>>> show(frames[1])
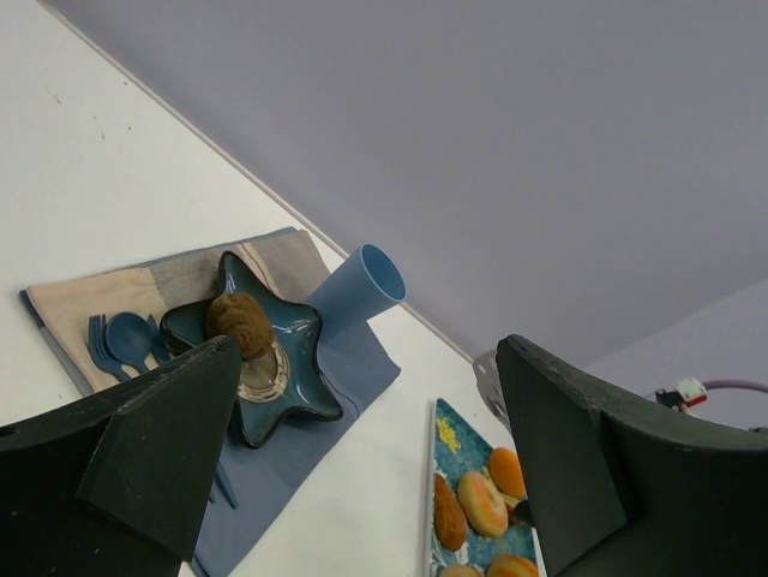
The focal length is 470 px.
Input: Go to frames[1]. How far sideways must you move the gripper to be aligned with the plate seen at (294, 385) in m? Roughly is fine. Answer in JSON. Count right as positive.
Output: {"right_m": -0.10}
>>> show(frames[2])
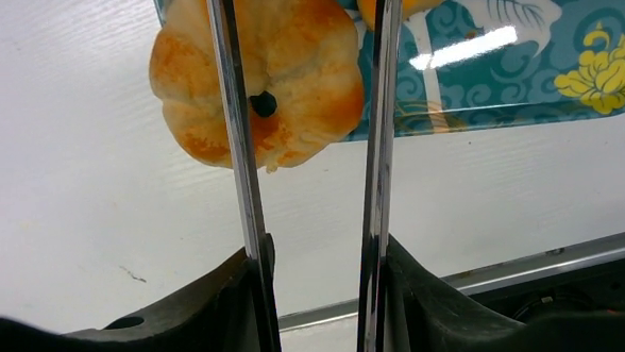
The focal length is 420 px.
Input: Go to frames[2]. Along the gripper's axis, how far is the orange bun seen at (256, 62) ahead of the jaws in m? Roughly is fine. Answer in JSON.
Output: {"value_m": 0.09}
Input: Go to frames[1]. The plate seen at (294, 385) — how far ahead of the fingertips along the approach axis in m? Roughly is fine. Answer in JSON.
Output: {"value_m": 0.17}
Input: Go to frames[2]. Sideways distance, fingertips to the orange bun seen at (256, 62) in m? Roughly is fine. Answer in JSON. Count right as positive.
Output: {"right_m": -0.03}
